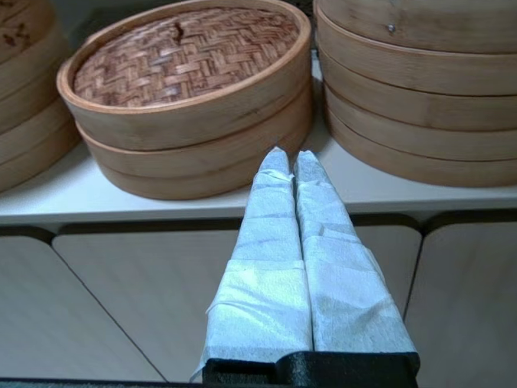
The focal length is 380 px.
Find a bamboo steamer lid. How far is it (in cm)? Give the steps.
Position in the image: (184, 74)
Endpoints: (65, 100), (308, 46)
Span in pixels = sqrt((308 - 65)^2 + (100 - 46)^2) = 249 px
Physical span ≈ 23.4 cm
Distance from the camera = focal length * physical span / span in pixels = 380 * 23.4 / 249 = 35.7 cm
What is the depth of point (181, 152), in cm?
34.8
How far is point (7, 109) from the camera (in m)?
0.404
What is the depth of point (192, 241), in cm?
42.0
